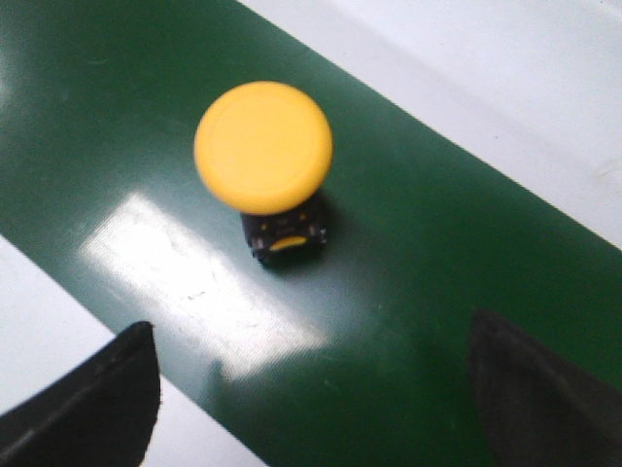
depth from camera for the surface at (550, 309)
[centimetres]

19.0 cm

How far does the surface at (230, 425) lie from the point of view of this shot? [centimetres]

18.0 cm

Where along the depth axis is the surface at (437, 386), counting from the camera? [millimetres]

183 mm

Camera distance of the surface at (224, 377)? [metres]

0.185 m

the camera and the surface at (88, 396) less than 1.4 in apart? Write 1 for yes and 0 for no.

0

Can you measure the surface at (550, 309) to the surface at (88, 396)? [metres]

0.171 m

